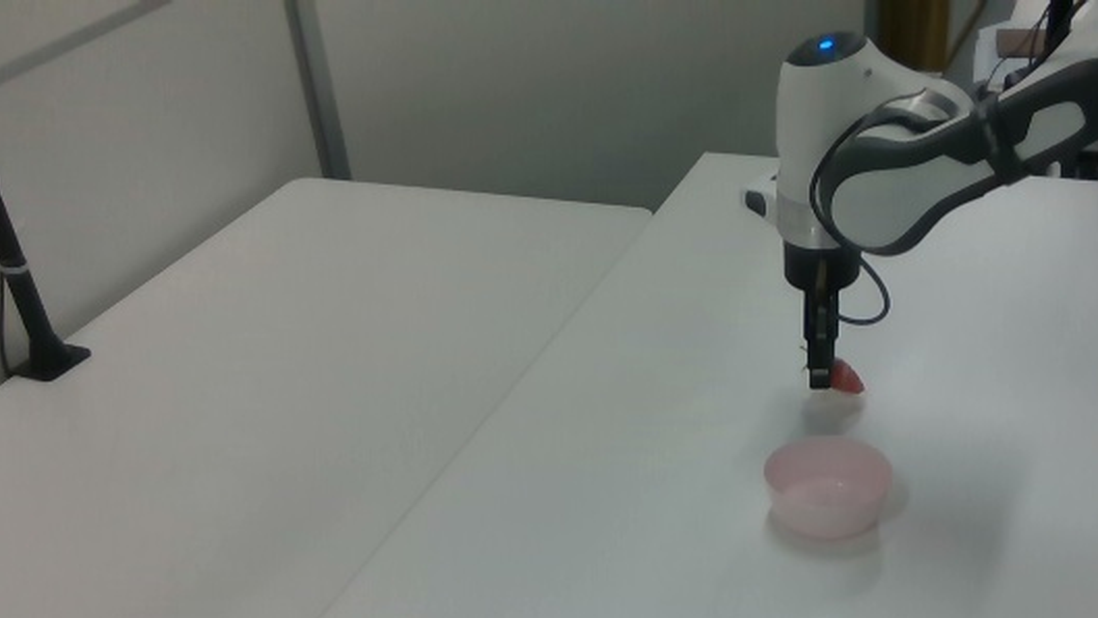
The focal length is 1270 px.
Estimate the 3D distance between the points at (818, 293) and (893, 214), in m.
0.21
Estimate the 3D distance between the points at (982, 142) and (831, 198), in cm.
13.1
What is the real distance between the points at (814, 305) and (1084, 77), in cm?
36.8
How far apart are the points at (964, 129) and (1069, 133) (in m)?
0.08
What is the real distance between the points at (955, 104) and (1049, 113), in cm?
15.0
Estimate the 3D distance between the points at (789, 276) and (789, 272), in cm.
0.5
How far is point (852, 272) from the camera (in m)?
1.21
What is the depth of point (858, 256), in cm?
120.8
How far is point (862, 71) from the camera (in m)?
1.06
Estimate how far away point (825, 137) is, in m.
1.09
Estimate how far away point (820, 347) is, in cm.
122.7
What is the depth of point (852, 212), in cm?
102.3
